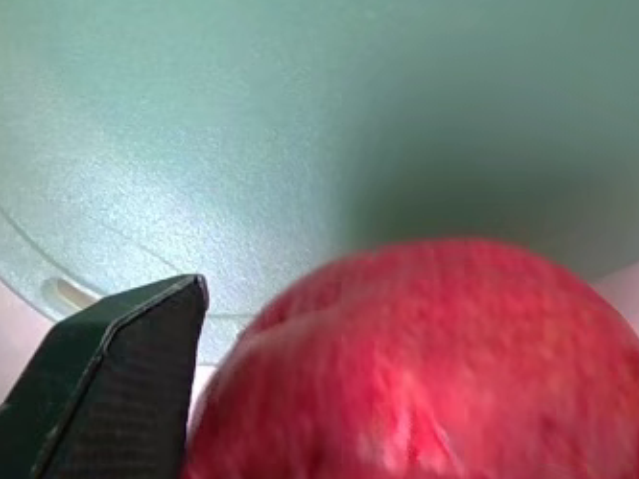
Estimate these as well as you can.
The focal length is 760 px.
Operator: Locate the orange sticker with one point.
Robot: There isn't an orange sticker in this view.
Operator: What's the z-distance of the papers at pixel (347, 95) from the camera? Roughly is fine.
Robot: This photo doesn't show any papers.
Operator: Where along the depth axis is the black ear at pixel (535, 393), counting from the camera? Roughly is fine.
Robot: This photo doesn't show any black ear.
